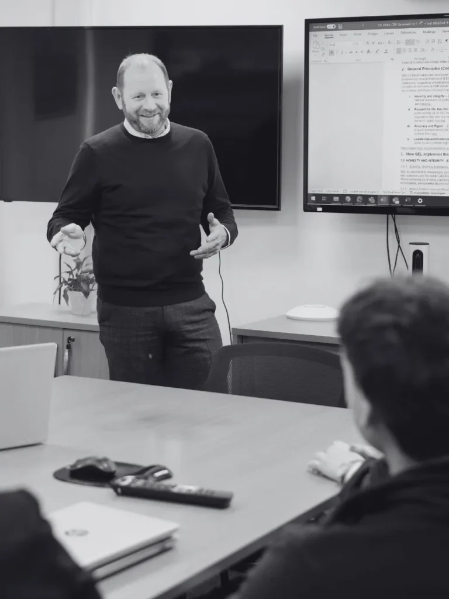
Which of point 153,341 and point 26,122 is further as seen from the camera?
point 26,122

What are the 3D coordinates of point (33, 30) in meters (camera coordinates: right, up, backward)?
(-0.91, 1.28, -7.24)

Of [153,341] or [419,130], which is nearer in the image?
[153,341]

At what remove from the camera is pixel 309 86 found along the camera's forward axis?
6584mm

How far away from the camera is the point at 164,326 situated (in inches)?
201

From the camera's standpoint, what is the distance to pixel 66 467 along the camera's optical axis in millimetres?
2916

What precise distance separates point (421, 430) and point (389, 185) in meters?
4.96

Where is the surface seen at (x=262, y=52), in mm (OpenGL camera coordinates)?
(166, 1085, -6695)

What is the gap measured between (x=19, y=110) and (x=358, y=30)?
1.86 meters

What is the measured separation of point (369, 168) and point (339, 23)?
2.05 ft

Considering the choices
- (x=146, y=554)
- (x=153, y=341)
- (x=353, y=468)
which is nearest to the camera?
(x=146, y=554)

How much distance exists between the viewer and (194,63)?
6917 millimetres

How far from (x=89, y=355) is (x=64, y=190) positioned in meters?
1.87

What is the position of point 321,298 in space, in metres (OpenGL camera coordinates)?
(0.45, 0.00, -7.01)

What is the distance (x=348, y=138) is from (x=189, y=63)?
0.89 m

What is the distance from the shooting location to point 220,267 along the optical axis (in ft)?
24.1

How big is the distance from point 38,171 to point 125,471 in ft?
15.2

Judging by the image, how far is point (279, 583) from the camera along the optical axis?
1.49 m

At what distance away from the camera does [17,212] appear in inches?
320

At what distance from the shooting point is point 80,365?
7.05 metres

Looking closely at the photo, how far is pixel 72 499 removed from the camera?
2603mm

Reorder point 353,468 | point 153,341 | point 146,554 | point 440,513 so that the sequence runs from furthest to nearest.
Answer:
point 153,341 > point 353,468 > point 146,554 > point 440,513

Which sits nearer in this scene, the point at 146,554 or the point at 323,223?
the point at 146,554
